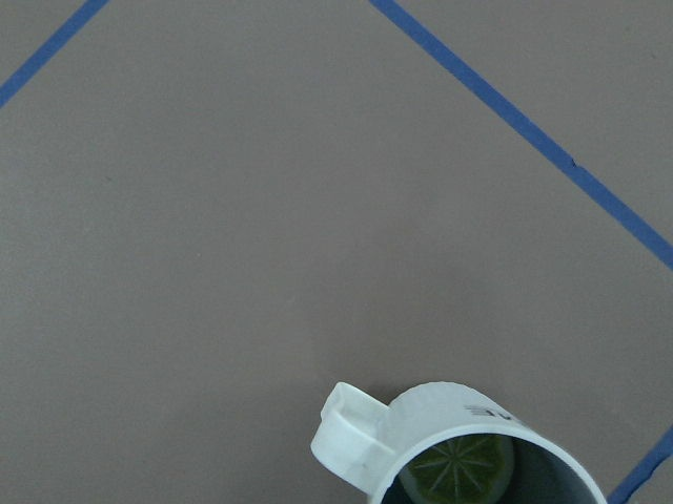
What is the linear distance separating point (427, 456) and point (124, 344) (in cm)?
17.2

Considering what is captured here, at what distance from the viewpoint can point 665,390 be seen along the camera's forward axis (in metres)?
0.255

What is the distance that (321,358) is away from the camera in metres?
0.264

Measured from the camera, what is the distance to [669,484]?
25.1 cm

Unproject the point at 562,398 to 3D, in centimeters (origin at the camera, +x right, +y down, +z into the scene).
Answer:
(11.8, 7.6, 25.7)

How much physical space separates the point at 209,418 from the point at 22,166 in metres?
0.180

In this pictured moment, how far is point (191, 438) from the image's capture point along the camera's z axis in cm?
26.3

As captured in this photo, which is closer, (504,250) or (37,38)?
(504,250)

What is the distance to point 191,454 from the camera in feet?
0.859

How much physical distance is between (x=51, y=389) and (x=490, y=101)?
291 mm

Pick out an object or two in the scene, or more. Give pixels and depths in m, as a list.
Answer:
- yellow-green lemon (460, 464): 0.244 m

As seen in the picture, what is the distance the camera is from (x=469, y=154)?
0.271m

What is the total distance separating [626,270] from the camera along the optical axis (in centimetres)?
26.2

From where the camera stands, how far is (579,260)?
0.263m

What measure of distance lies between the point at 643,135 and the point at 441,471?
210 millimetres

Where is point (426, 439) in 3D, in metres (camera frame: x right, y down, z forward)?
(0.031, 0.065, 0.172)
